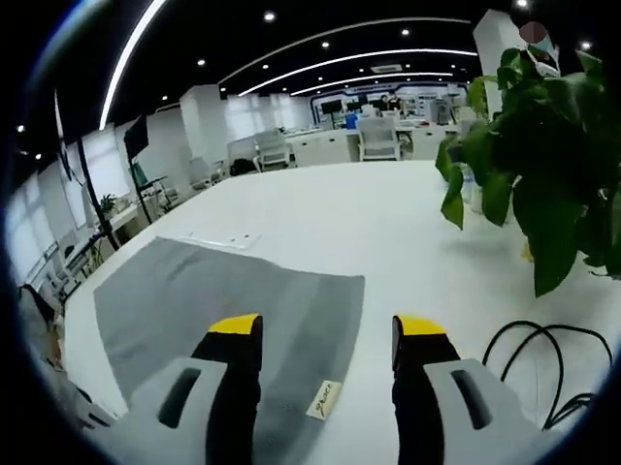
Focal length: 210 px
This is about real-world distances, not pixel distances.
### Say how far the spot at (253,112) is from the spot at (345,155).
4.42 metres

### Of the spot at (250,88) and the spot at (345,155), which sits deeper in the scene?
the spot at (250,88)

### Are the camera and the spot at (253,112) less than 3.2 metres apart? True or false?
false

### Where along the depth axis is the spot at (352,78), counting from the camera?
4.95 metres

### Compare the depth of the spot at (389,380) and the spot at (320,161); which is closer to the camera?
the spot at (389,380)

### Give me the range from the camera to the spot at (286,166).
2.84 metres

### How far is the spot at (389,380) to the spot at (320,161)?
2.68 metres

